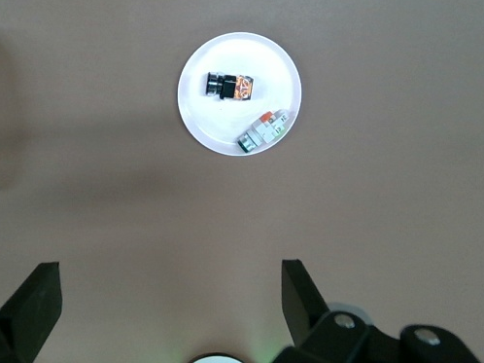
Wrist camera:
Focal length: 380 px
In order to align with the white plate at <216, 122>, should the arm translate left or right?
Right
Determine the axial distance between the fingertips and the white plate at <216, 122>.
42.5 centimetres
